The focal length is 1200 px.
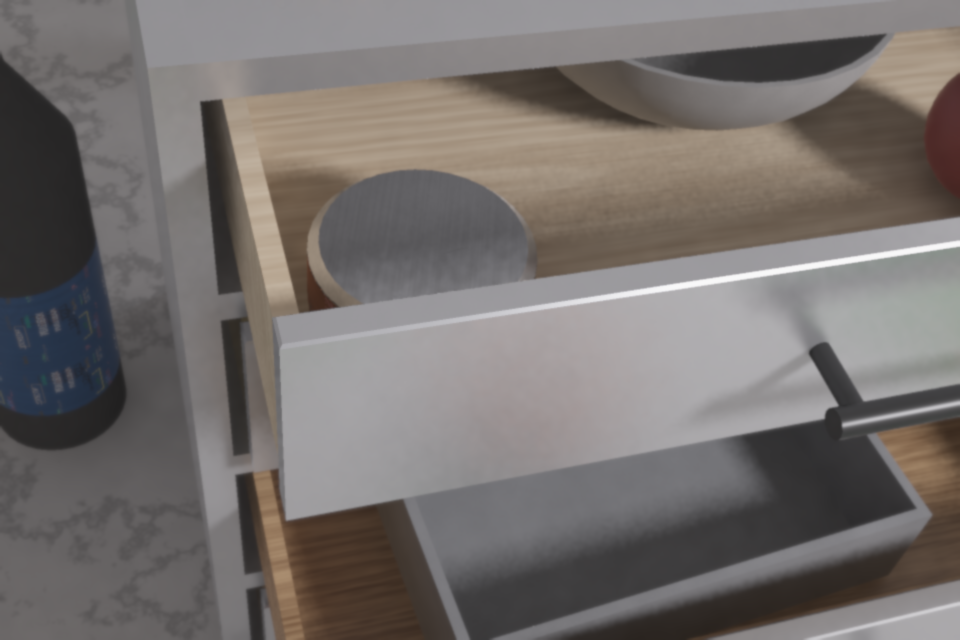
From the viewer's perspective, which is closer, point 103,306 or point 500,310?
point 500,310

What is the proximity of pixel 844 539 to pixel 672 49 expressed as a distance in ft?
0.954

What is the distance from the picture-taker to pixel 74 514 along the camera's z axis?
2.569 feet

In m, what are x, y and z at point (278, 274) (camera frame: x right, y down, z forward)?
(-0.062, -0.014, 0.372)

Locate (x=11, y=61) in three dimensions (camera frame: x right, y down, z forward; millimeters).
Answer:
(-417, -230, 1070)

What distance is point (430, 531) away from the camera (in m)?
0.651

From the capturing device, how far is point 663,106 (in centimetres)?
50.0

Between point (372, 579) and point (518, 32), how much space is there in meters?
0.331

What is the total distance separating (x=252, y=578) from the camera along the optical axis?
635 mm

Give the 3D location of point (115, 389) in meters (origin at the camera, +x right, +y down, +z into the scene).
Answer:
(-0.247, 0.047, 0.816)

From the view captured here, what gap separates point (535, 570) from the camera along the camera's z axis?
642 millimetres

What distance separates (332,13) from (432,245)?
90mm

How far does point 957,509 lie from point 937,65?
26.0 cm

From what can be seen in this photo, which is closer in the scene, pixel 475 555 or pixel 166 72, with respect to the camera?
pixel 166 72

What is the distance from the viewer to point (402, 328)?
13.44 inches

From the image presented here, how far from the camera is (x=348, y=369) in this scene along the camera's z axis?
1.142 ft

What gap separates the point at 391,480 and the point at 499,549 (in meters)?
0.261

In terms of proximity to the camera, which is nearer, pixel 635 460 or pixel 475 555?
pixel 475 555

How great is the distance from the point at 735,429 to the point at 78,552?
0.490m

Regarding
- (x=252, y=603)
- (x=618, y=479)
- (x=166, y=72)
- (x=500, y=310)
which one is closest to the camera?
(x=500, y=310)

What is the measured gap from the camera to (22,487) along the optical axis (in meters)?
0.792

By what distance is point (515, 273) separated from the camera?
0.435m

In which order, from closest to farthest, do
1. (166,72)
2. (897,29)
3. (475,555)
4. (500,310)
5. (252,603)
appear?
1. (500,310)
2. (166,72)
3. (897,29)
4. (475,555)
5. (252,603)
